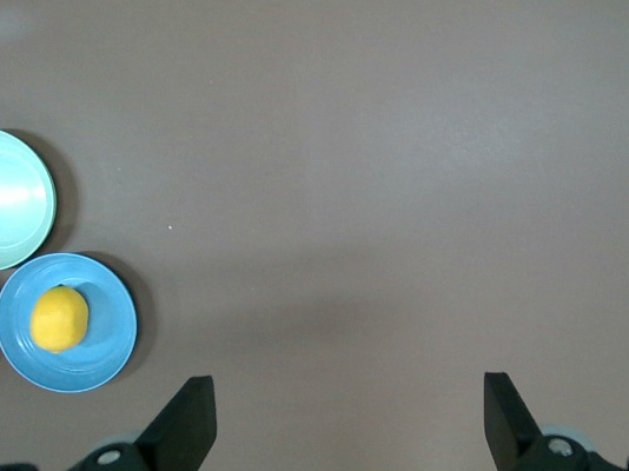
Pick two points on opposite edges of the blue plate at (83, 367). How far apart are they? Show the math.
True span ≈ 19.8 cm
Edges: (68, 253), (68, 392)
Span in pixels = 392 - 253 = 139 px
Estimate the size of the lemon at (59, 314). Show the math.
True span ≈ 8.7 cm
Edges: (59, 286), (59, 352)
Span in pixels = 352 - 286 = 66 px
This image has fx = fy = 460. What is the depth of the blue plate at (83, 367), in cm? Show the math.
Depth = focal length * true span / span in pixels = 460 * 19.8 / 139 = 65.5 cm
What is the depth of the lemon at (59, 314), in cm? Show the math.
Depth = focal length * true span / span in pixels = 460 * 8.7 / 66 = 60.6 cm
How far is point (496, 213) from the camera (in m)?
0.628
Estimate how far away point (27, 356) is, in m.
0.638
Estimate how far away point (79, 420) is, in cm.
66.3
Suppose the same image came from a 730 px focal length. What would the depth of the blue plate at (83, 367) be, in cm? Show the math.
Depth = focal length * true span / span in pixels = 730 * 19.8 / 139 = 104.0 cm
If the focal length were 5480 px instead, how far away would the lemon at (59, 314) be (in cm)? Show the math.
Depth = focal length * true span / span in pixels = 5480 * 8.7 / 66 = 722.4 cm
